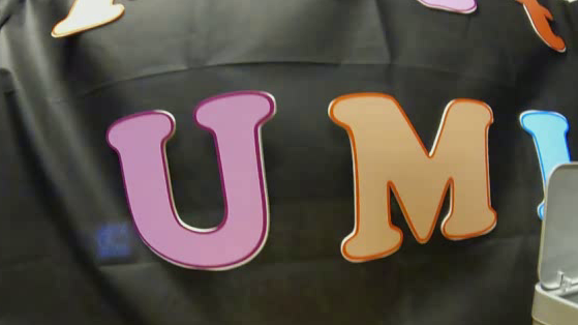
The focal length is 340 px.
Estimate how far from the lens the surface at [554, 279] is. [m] The camera is 0.32 meters from the surface at [554, 279].
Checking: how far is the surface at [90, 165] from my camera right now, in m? Looks like 0.51 meters.
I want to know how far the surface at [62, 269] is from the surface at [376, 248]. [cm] Somewhere around 54 centimeters.
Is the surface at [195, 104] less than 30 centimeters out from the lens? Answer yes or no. No.
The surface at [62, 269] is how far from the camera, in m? The camera is 0.44 meters from the surface at [62, 269].
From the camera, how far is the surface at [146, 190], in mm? The depth is 496 millimeters.
